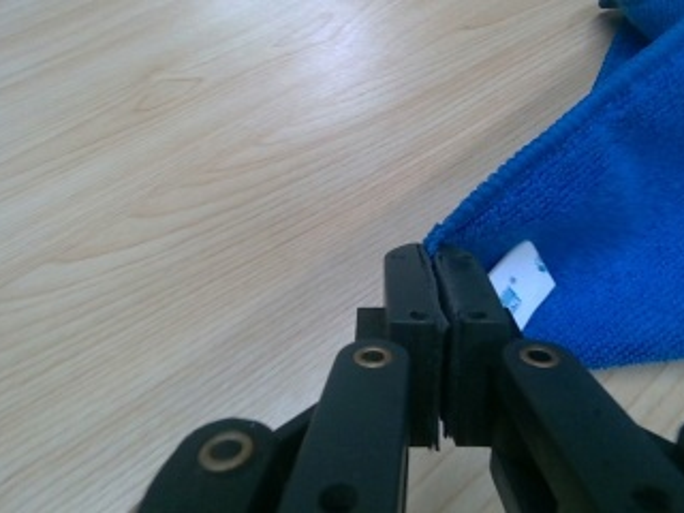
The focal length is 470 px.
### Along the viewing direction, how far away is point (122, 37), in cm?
23 cm

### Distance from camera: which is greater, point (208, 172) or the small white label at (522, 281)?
point (208, 172)

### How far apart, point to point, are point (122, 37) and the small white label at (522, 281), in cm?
22 cm

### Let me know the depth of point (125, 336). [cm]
15 cm

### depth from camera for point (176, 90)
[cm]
21 cm

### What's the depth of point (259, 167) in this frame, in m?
0.18 m

